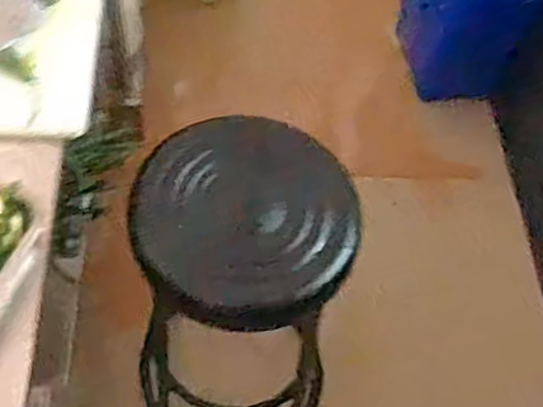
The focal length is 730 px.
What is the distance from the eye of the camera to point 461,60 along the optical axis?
6.272 ft

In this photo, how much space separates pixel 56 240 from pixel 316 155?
1.304 ft

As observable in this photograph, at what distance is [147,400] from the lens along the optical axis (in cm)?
144.8

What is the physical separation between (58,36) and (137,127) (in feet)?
2.483

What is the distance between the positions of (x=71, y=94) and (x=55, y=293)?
19.79 inches

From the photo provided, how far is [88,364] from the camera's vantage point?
4.647 feet

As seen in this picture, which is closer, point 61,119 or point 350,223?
point 61,119

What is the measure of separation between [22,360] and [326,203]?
1.479 feet

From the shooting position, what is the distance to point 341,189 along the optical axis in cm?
100.8

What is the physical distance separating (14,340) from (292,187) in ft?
1.411

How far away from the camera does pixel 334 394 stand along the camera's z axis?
1476 mm

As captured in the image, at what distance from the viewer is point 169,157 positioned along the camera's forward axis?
1.014 meters

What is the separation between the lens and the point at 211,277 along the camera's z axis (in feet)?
3.142

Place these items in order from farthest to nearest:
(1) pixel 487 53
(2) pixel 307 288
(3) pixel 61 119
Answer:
(1) pixel 487 53, (2) pixel 307 288, (3) pixel 61 119

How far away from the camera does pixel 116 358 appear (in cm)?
143.7

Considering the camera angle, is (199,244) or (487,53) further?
(487,53)

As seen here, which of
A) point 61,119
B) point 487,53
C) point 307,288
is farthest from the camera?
point 487,53

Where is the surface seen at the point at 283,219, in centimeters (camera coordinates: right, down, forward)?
(1.3, 2.1, 99.6)

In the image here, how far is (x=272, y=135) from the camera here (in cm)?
103.7

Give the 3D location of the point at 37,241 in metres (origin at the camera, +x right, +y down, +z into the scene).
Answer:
(-0.258, 0.042, 0.780)

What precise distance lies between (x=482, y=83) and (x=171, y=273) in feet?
3.944

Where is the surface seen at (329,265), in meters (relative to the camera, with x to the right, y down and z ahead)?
(0.070, 0.078, 0.969)
